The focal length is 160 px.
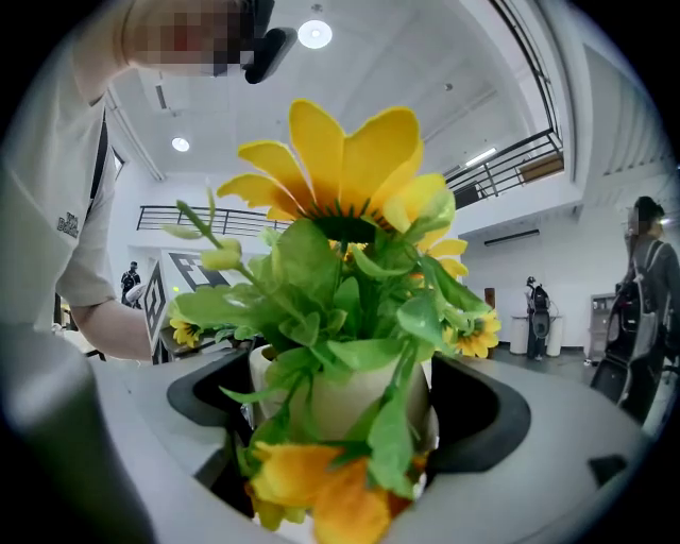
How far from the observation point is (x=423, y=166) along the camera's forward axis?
16.543 ft

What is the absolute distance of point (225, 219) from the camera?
409.4cm

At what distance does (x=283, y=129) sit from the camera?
370.3 cm

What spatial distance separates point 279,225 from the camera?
4.93 meters

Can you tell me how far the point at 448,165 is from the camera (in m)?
4.69

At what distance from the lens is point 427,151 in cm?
433.9

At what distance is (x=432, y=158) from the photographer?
4.60 metres

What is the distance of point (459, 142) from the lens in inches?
143.79

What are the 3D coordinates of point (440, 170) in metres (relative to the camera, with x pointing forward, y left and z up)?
(5.047, -3.983, 4.025)

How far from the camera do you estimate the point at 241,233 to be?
4.35m
